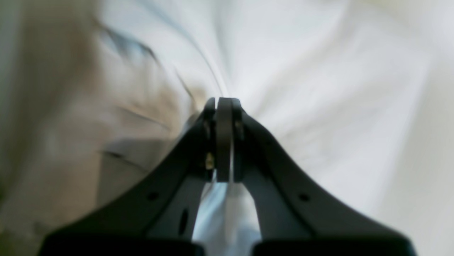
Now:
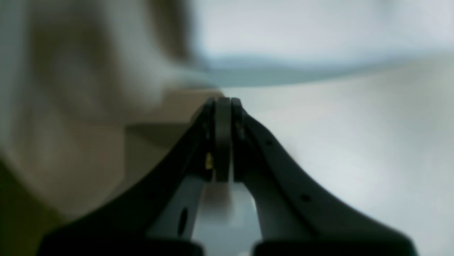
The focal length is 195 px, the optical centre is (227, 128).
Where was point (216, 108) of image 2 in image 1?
on the gripper
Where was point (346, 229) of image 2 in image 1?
on the gripper
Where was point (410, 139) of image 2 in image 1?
out of view
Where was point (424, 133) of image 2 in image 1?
out of view
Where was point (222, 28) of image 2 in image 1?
out of view
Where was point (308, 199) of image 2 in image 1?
on the gripper
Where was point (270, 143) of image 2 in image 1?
on the gripper
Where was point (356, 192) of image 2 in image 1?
out of view
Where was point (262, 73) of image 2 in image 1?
out of view
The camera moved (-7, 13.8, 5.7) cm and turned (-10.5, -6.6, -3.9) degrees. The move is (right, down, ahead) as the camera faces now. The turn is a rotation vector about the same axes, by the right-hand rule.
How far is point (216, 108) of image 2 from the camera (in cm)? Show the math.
Same point in image 1: it moves with the camera, so can't triangulate
Estimated depth ≈ 10.0 cm
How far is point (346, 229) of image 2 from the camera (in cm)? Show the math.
Same point in image 1: it moves with the camera, so can't triangulate
Estimated depth ≈ 4.7 cm
